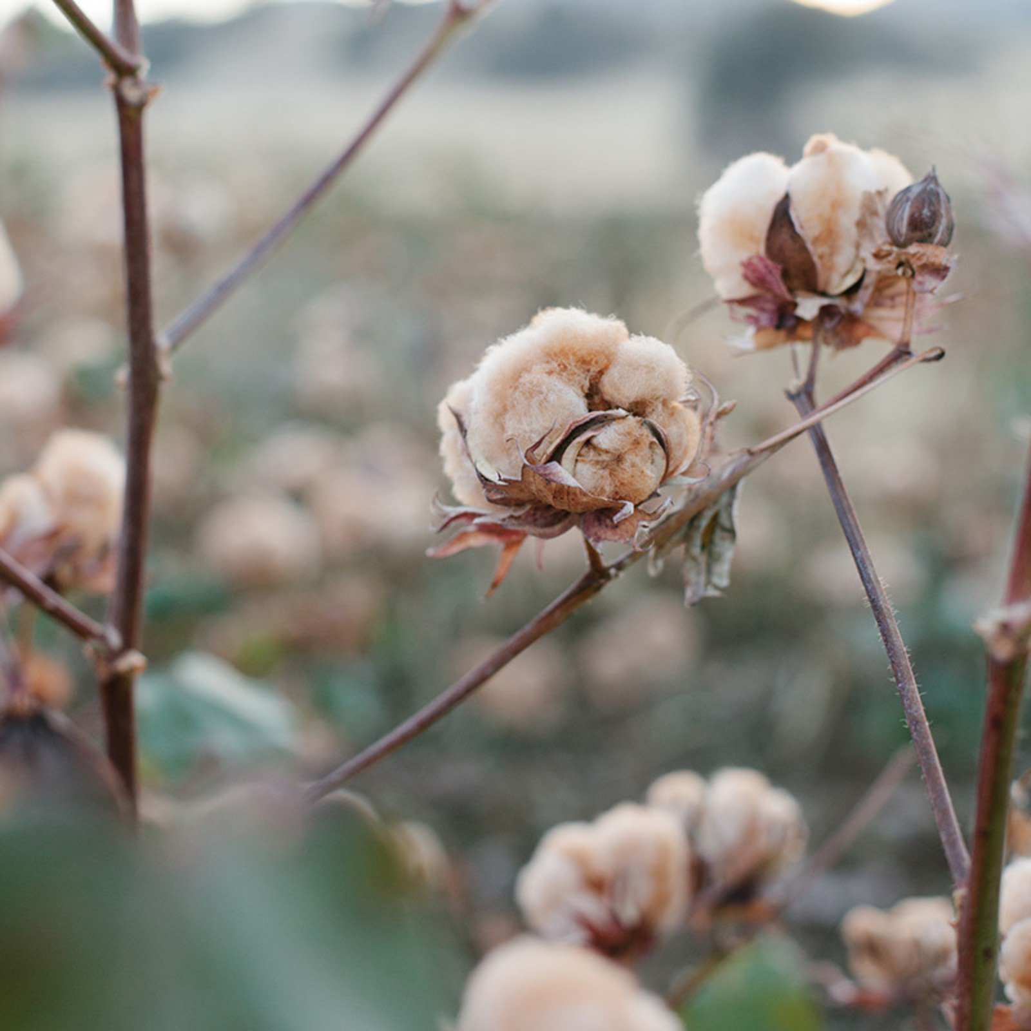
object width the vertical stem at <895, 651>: 0.4 centimetres
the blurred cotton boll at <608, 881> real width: 5.6 centimetres
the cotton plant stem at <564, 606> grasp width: 0.4 centimetres
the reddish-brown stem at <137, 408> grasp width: 0.7 centimetres
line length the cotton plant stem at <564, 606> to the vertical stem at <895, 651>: 7.3 centimetres
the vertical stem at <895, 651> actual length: 11.0 centimetres
